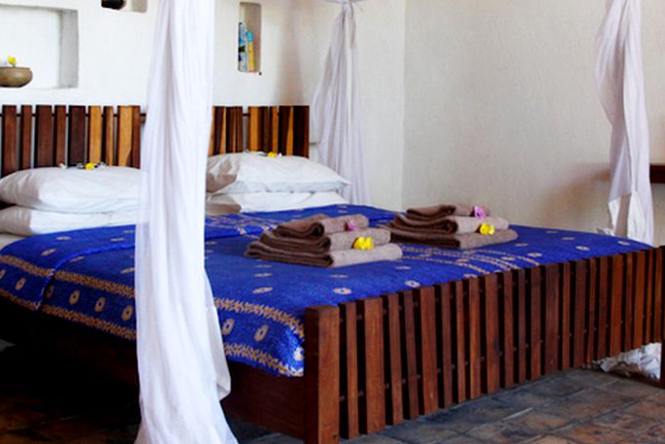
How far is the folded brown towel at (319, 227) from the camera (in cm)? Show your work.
Edge pixels: (272, 233), (366, 217)
Physical size: about 32.3 cm
Apparent size = sqrt((366 - 272)^2 + (233 - 217)^2) = 95 px
Focal length: about 1000 px
Distance from the camera = focal length * physical size / apparent size = 1000 * 32.3 / 95 = 340.0 cm
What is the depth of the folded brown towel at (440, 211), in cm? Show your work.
Edge pixels: (403, 215), (487, 209)
Physical size: about 32.3 cm
Apparent size = sqrt((487 - 403)^2 + (215 - 209)^2) = 84 px
Distance from the camera = focal length * physical size / apparent size = 1000 * 32.3 / 84 = 384.5 cm
